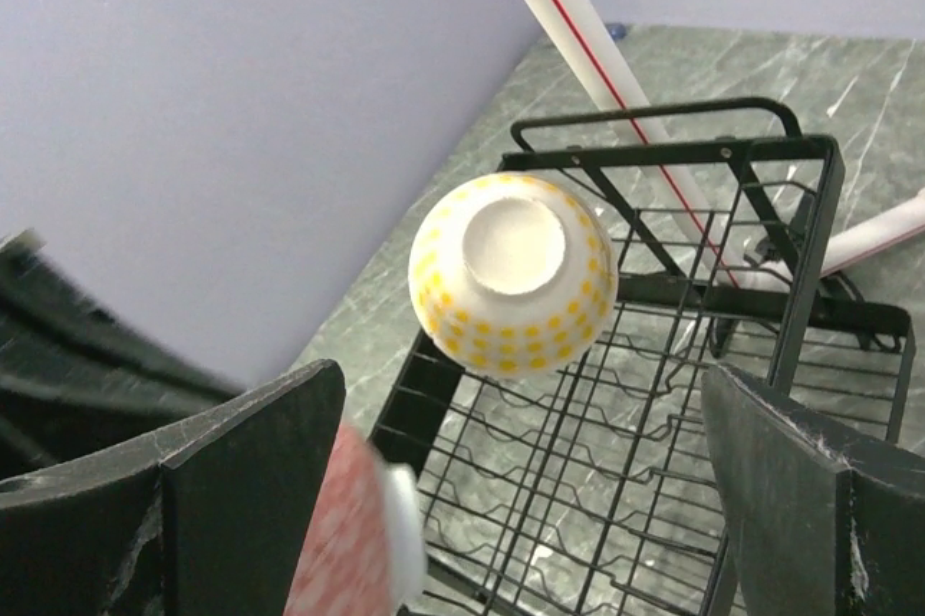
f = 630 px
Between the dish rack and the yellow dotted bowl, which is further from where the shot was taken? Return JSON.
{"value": "dish rack"}
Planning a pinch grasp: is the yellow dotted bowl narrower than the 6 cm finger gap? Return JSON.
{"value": false}
